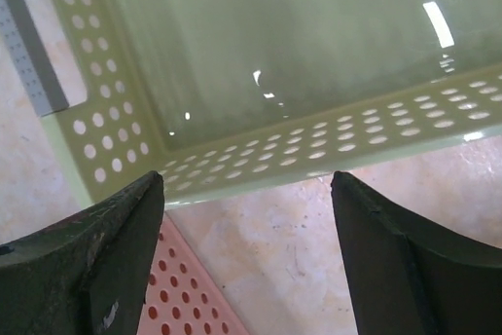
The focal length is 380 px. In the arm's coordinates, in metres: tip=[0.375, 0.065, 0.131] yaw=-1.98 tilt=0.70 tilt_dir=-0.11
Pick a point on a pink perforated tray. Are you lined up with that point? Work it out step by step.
Pink perforated tray: at (189, 318)
Going straight down, the gripper lands at: (286, 130)
Offset right in the image ~ -0.065 m
Offset up in the image ~ -0.139 m
Image right, in the arm's axes = (cos(yaw), sin(yaw)) = (cos(-1.98), sin(-1.98)) = (-0.398, -0.917)
Image up, in the arm's axes = (-sin(yaw), cos(yaw)) = (0.917, -0.398)
Move = offset right * image right + offset up * image up = -0.065 * (-0.398, -0.917) + (-0.139) * (0.917, -0.398) = (-0.102, 0.115) m
New position = tip + move = (0.375, 0.065) + (-0.102, 0.115) = (0.273, 0.180) m
Distance to move = sqrt((-0.102)**2 + 0.115**2) = 0.154 m
Lined up (within 0.02 m)? 0.154 >= 0.02, so no
